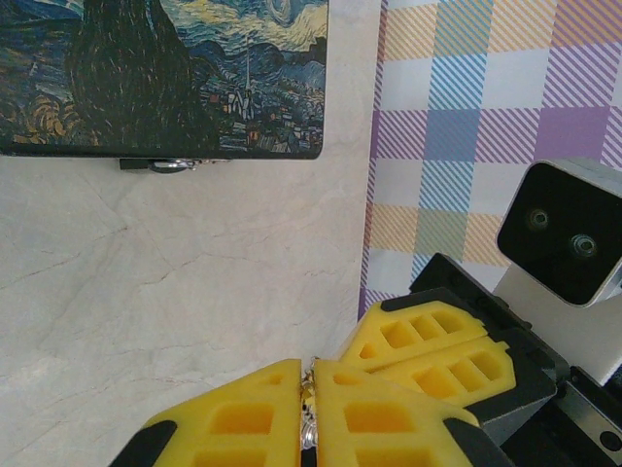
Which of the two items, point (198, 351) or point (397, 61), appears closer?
point (198, 351)

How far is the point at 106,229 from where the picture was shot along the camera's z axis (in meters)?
0.25

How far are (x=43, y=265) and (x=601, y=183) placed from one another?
26.9cm

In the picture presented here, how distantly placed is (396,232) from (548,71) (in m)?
0.36

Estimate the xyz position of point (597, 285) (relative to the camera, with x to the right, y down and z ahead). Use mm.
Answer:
(97, 17, 125)

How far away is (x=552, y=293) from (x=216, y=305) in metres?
0.29

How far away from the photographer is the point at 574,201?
128mm

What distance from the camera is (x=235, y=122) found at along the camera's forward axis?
22.3cm

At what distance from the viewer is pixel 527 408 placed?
0.11 meters

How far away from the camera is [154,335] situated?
0.983ft

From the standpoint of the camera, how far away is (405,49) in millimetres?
686

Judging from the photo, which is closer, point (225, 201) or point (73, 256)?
point (73, 256)

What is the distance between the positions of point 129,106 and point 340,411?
0.499ft

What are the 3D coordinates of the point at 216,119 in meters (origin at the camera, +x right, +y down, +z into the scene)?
(-0.049, -0.063, 0.209)

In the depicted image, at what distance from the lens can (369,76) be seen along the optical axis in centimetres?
61.8

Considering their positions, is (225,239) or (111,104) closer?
(111,104)

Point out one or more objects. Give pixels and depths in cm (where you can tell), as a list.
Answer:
- thin silver key [309, 426]
- painted box [165, 68]: 17.6 cm
- padlock [163, 165]
- worktop [146, 292]: 28.8 cm

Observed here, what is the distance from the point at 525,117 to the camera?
611 millimetres
